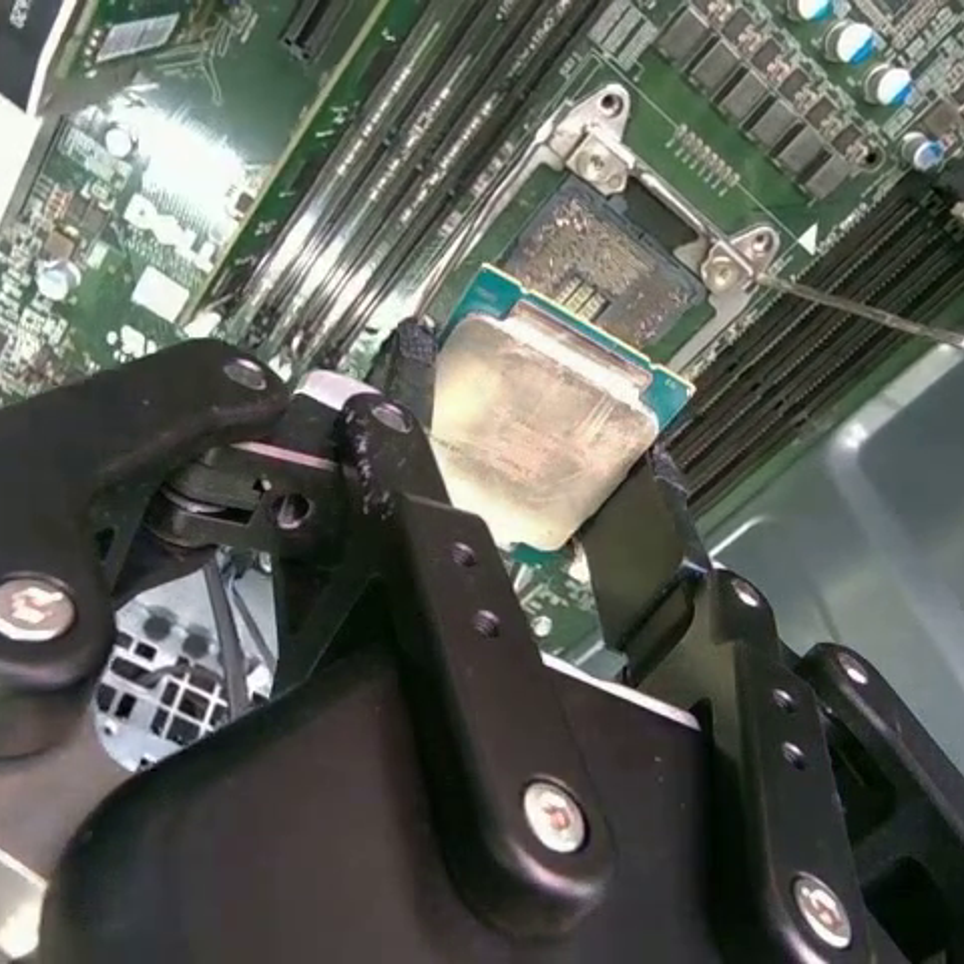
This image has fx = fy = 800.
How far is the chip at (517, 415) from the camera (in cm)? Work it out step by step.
Physical size ~ 4.1 cm
Endpoints: (436, 367), (622, 478)
Apparent size = sqrt((622 - 436)**2 + (478 - 367)**2) = 217 px
Depth = focal length * physical size / apparent size = 800 * 4.1 / 217 = 15.1 cm
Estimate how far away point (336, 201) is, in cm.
20.7
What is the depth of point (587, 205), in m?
0.206
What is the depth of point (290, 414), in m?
0.113
